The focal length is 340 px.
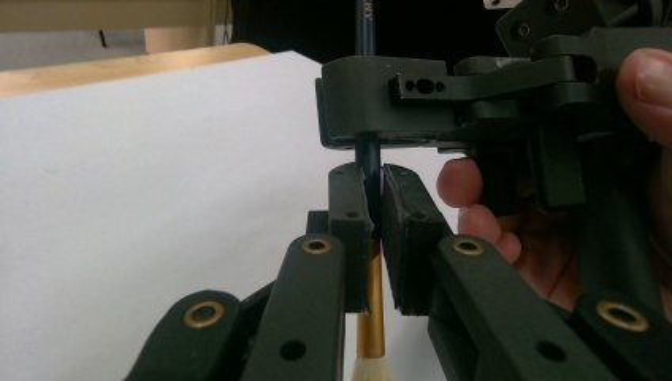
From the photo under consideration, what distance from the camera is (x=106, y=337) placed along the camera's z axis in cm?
16.8

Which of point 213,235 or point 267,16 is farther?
point 267,16

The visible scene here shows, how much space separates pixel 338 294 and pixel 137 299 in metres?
0.172

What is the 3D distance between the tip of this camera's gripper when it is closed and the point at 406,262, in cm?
3.3

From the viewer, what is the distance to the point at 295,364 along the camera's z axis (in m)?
0.047

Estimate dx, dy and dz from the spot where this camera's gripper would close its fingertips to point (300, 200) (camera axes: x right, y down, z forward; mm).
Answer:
(-38, 2, 170)

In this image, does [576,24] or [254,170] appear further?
[254,170]

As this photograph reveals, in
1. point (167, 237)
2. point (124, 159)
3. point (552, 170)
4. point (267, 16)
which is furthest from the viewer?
point (267, 16)

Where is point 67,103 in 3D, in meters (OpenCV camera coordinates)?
(-0.246, -0.079, 0.313)

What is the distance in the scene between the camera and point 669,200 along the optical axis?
0.121m

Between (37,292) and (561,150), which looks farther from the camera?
(37,292)

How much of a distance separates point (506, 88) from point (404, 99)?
2.9cm

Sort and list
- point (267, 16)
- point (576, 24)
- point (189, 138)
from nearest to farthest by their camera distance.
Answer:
point (576, 24) → point (189, 138) → point (267, 16)

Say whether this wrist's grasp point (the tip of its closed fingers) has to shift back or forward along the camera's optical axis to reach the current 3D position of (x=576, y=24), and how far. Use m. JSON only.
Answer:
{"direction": "forward", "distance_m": 0.023}

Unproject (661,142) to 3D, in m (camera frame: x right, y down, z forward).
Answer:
(0.094, -0.014, 0.097)

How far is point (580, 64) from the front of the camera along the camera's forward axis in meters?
0.101

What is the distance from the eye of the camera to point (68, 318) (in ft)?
0.559

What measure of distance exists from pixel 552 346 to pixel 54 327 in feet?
0.686

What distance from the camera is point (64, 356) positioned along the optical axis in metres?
0.157

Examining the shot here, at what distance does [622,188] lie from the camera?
0.414ft

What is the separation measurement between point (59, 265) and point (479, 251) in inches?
8.73

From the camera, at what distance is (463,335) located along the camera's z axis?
0.224ft

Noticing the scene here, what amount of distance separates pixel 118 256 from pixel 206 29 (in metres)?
1.788

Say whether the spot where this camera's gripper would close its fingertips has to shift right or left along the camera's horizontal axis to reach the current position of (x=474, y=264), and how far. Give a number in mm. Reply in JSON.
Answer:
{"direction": "right", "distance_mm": 17}

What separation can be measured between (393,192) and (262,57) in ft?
1.598

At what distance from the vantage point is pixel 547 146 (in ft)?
0.362

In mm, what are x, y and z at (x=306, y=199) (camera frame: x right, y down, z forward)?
(-23, 8, 287)
